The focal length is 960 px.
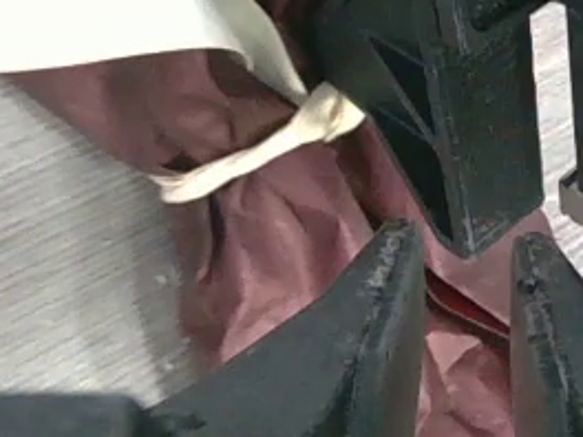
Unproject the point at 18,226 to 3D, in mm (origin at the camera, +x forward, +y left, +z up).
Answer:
(246, 64, -1)

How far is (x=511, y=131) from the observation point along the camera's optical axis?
16.6cm

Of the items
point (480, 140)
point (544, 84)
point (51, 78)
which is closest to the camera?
point (480, 140)

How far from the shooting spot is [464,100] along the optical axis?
15.4 cm

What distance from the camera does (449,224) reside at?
0.602 ft

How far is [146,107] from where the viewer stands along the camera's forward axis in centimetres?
24.3

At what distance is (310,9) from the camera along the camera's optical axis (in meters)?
0.218

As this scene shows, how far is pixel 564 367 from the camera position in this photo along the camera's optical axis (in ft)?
0.280

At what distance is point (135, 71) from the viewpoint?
0.784 feet

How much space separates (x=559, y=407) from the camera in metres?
0.076

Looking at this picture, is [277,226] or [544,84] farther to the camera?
[544,84]

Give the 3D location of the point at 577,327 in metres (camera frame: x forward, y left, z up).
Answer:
(0.096, -0.029, -0.011)

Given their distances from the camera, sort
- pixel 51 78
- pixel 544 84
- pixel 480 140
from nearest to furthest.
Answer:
pixel 480 140
pixel 51 78
pixel 544 84

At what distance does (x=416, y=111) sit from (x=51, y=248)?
0.352ft

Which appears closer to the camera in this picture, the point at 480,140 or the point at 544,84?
the point at 480,140

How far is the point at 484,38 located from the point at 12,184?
141mm

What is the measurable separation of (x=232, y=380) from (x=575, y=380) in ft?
0.100

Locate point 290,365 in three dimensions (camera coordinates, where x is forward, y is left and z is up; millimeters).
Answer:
(91, 0, -13)

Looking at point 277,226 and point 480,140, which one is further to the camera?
point 277,226

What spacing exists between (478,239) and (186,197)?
95 millimetres

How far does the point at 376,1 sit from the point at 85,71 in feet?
0.271

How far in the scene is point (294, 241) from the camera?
259mm

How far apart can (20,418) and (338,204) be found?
8.93 inches
